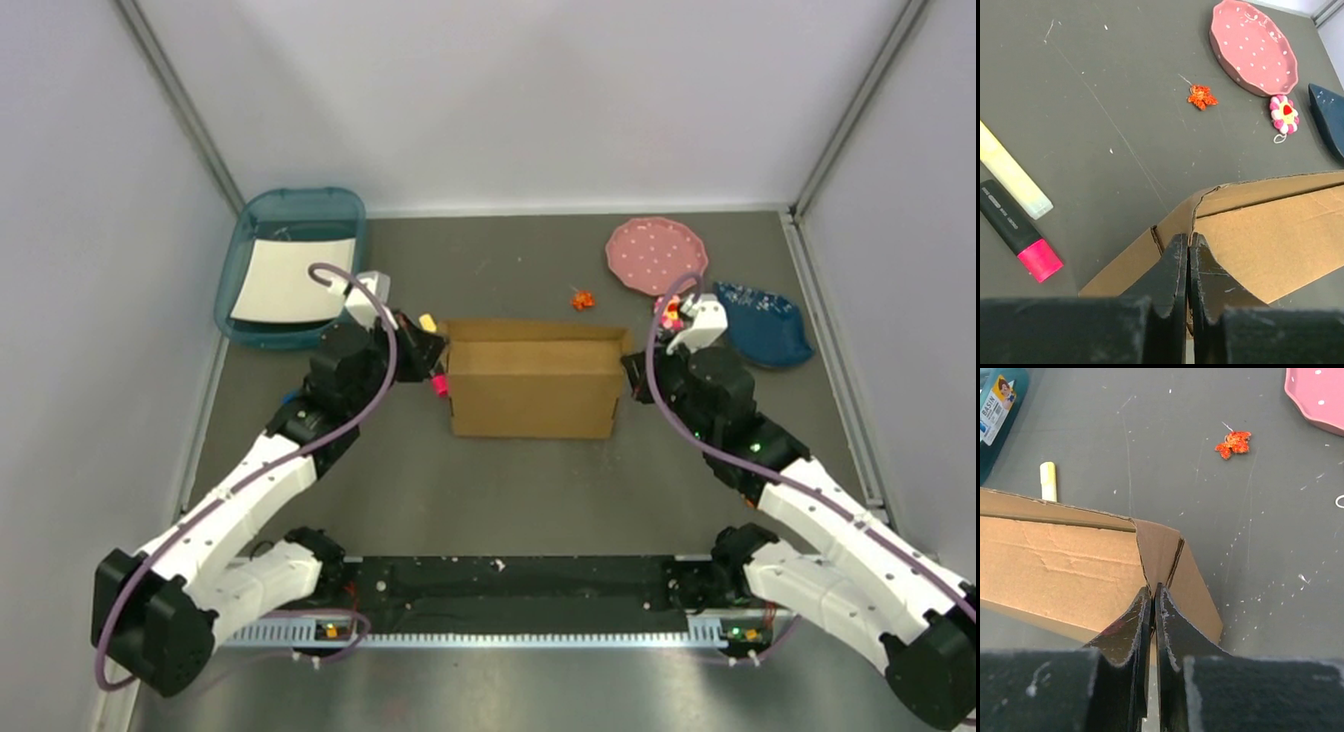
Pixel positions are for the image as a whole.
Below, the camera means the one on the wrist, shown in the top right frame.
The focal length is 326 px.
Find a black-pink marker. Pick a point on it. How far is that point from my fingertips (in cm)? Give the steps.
Where the fingertips would meet: at (1189, 242), depth ≈ 14.9 cm
Black-pink marker: at (1015, 230), depth ≈ 29.0 cm
Ahead = object depth - fingertip depth = 29.0 - 14.9 = 14.1 cm
Right of the fingertips ≈ -15.6 cm
Down from the fingertips ≈ 0.8 cm
Straight-line distance = sqrt(ahead^2 + right^2 + down^2) = sqrt(14.1^2 + (-15.6)^2 + 0.8^2) = 21.0 cm
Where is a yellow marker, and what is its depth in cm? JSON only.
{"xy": [1001, 164], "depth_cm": 30.3}
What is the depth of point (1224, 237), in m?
0.193
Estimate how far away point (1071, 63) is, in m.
0.391
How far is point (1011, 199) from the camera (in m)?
0.301
